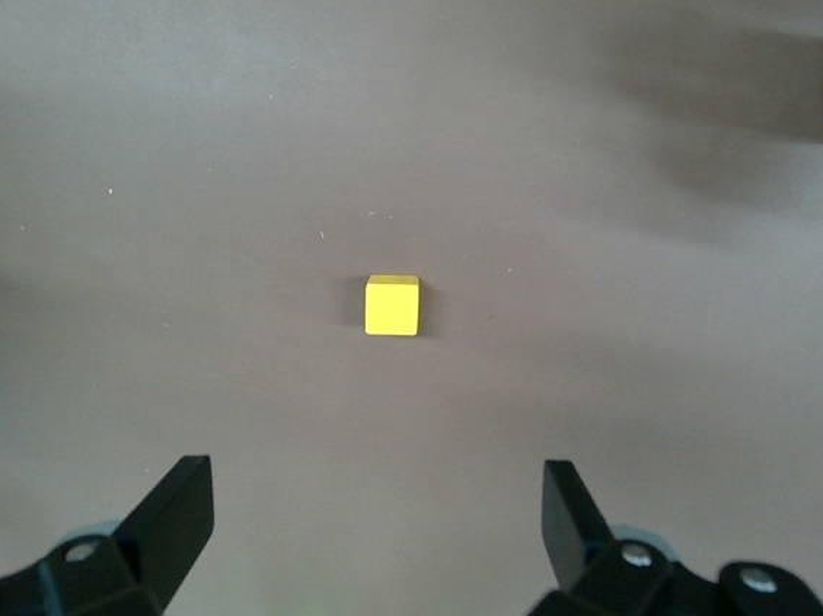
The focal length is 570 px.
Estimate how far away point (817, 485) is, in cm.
61.1
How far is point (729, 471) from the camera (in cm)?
60.9
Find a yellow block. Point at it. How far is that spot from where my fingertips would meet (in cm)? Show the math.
Where the fingertips would meet: at (383, 473), depth: about 16.4 cm
Yellow block: at (392, 296), depth: about 53.2 cm
Forward = object depth - fingertip depth = 53.2 - 16.4 = 36.8 cm
Right of the fingertips: about -1.5 cm
Down from the fingertips: about -3.4 cm
Total distance = sqrt(forward^2 + right^2 + down^2) = sqrt(36.8^2 + (-1.5)^2 + (-3.4)^2) = 37.0 cm
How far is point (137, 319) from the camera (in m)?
0.59
